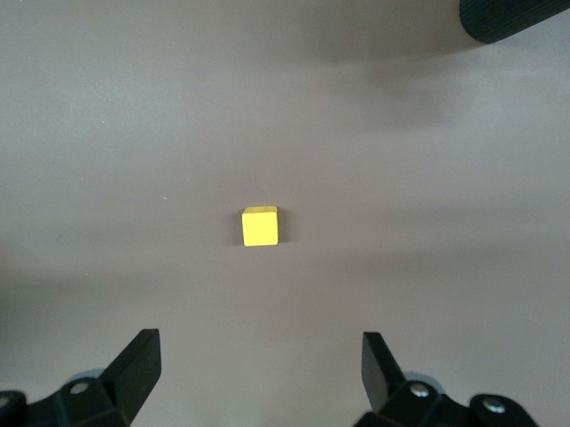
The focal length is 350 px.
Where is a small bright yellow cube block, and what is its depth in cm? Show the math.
Pixel: (258, 220)
Endpoints: (242, 227), (277, 225)
Size in the image = sqrt((277 - 242)**2 + (227 - 225)**2) = 35 px
Real size ~ 5.0 cm
Distance = focal length * real size / size in the image = 350 * 5.0 / 35 = 50.0 cm
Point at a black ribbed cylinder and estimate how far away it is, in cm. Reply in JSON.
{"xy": [490, 21], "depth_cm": 43.8}
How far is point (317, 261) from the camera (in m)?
0.57
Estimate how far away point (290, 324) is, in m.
0.59
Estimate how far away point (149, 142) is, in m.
0.52
